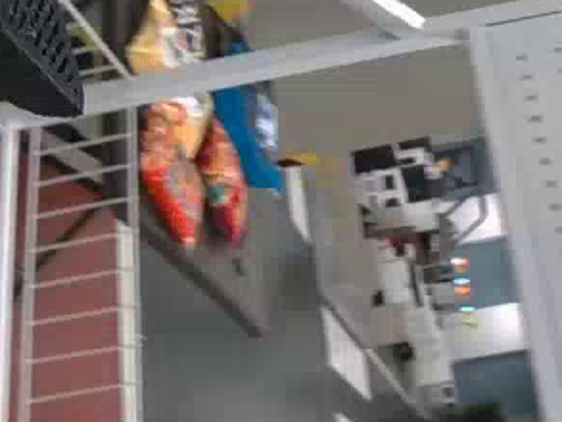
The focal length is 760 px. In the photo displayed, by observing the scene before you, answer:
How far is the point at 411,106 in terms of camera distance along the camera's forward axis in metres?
2.38

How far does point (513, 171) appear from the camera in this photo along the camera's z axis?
463mm

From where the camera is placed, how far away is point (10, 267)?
1.820 ft

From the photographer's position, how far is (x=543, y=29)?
502 mm

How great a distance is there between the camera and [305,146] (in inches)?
101.98

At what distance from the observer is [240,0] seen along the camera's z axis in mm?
2056

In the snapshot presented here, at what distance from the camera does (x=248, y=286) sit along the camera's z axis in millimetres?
1725

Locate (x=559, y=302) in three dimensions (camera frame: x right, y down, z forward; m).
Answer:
(0.161, 0.052, 0.420)

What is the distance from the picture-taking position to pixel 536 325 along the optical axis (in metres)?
0.42

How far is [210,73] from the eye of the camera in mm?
556
